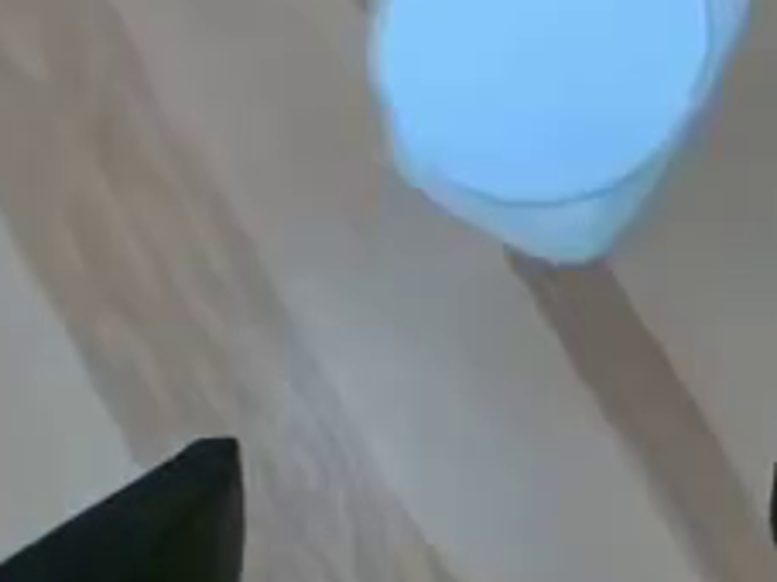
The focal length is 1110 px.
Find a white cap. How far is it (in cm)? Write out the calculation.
Location: (542, 42)
Opposite edges: (374, 32), (706, 32)
Size in pixels = 706 - 374 = 332 px
Real size: about 3.9 cm
Distance = focal length * real size / size in pixels = 1110 * 3.9 / 332 = 13.0 cm
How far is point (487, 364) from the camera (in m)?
0.217
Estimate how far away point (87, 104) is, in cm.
23.4
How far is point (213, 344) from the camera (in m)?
0.230
